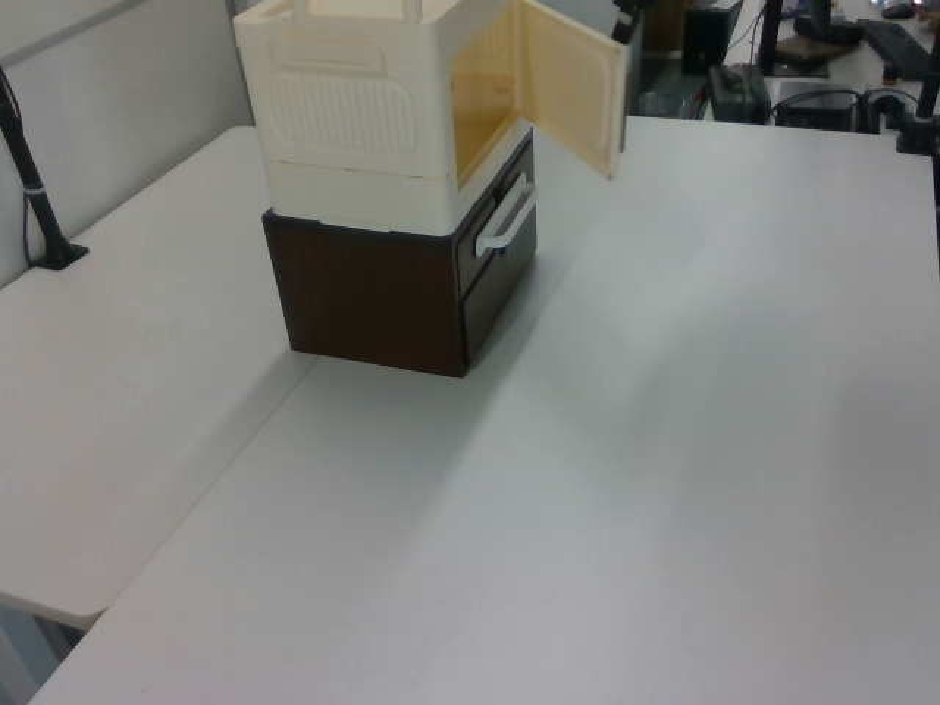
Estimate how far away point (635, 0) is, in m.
1.031
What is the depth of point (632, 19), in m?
1.066
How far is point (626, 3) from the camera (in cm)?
103.7
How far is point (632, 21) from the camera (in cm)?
106.7
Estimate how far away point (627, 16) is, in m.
1.060
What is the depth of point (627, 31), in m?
1.075
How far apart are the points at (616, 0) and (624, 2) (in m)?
0.010
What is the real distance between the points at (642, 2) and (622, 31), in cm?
4.0
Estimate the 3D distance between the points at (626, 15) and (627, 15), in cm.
0.2
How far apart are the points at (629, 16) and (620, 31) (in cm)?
2.1
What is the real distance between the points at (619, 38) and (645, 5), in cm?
4.8
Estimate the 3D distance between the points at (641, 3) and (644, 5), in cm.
1.3
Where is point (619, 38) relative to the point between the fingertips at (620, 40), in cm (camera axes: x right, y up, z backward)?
-0.3, -0.1, 0.7
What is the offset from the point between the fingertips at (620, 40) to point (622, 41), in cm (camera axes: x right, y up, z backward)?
0.0, -0.5, 0.8
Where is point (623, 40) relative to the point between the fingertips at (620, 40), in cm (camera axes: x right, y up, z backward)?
0.2, -0.3, 1.0
